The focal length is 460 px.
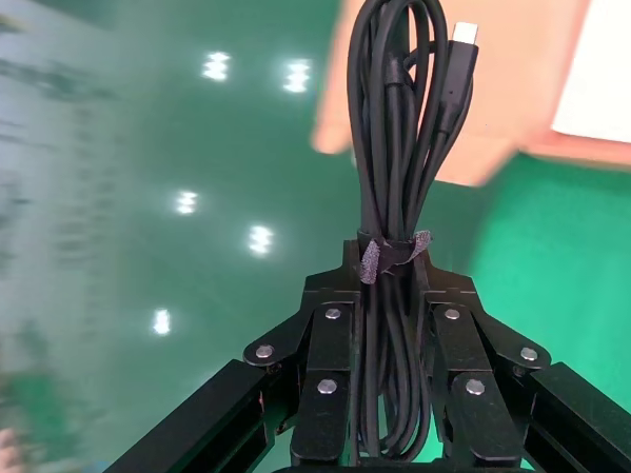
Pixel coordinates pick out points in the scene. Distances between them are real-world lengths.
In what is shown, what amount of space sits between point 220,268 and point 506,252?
455mm

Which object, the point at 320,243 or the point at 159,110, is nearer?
the point at 320,243

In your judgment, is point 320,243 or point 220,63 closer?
point 320,243

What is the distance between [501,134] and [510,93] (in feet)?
0.118

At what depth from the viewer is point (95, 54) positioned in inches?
42.97

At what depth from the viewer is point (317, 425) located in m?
0.086

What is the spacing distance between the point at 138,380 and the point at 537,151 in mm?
864

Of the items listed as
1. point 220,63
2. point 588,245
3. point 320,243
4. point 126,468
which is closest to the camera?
point 126,468

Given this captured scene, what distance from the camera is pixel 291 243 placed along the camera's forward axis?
0.604m

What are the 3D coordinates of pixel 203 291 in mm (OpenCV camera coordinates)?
(-178, 89, 759)

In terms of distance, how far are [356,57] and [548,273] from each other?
30.3 centimetres

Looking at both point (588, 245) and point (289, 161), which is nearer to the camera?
point (588, 245)

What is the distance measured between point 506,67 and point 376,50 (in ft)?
0.973

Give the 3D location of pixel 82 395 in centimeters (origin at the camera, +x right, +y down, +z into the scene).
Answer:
(-57.3, 39.5, 118.1)

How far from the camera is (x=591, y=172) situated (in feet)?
1.128

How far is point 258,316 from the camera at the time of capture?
65.4 cm

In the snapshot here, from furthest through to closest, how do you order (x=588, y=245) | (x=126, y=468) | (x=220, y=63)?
(x=220, y=63), (x=588, y=245), (x=126, y=468)

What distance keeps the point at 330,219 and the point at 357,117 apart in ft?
1.348

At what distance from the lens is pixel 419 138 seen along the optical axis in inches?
5.55

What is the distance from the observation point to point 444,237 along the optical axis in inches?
17.24

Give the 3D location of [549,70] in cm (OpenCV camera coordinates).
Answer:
(19.1, -13.6, 35.9)

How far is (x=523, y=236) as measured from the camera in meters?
0.382

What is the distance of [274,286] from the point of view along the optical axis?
62.9cm
